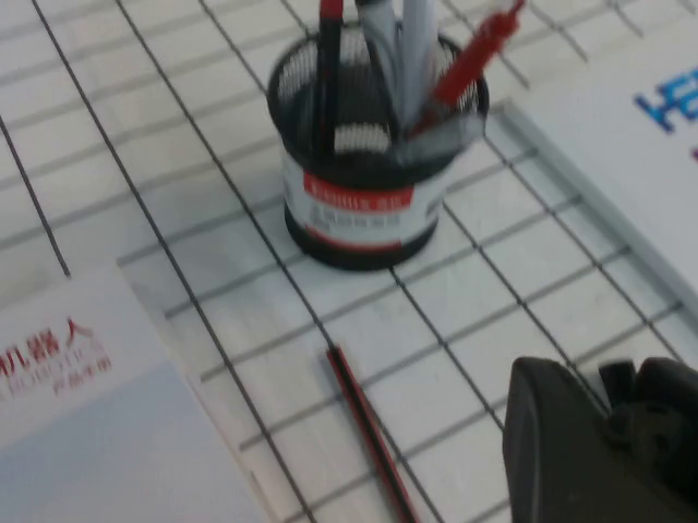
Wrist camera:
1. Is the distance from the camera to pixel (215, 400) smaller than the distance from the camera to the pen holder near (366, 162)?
no
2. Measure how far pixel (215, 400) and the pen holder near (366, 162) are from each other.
5.1 inches
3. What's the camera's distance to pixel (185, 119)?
15.4 inches
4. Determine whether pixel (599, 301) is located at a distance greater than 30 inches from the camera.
no
